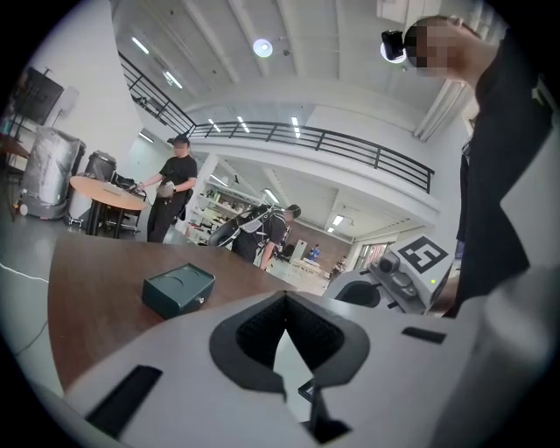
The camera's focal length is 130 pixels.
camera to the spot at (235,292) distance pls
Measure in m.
0.600 m.
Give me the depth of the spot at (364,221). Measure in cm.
387.5 cm.
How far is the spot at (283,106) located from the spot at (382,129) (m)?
4.029 m.
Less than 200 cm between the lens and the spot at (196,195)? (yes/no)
No.
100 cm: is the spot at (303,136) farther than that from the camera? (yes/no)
Yes.
